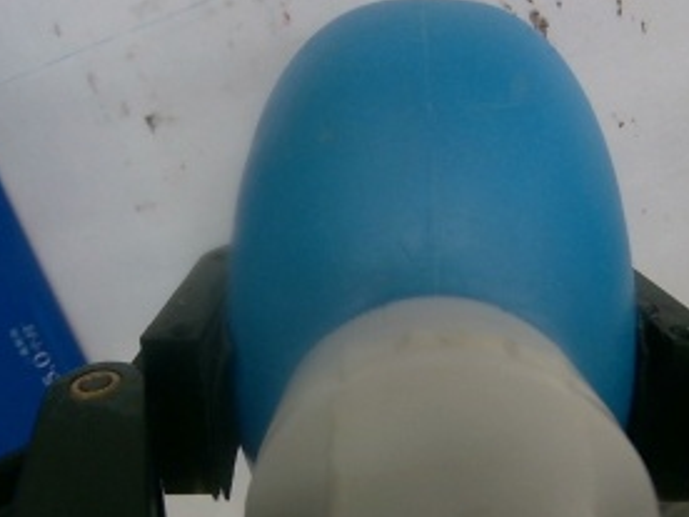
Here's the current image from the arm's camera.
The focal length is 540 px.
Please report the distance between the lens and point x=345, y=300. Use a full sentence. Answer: The distance from the camera to point x=345, y=300 is 0.074 metres.
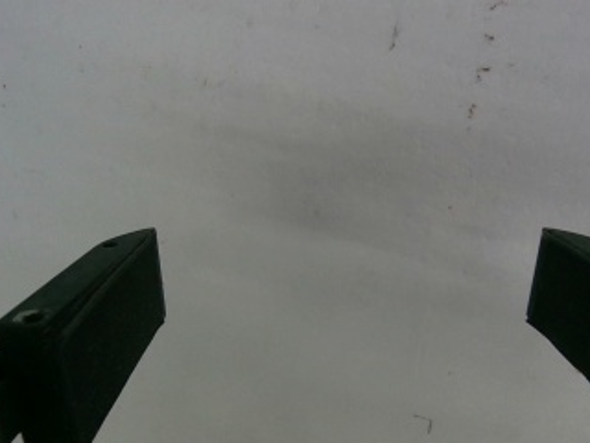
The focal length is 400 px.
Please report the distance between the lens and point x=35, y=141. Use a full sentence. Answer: The distance from the camera to point x=35, y=141 is 0.153 metres.
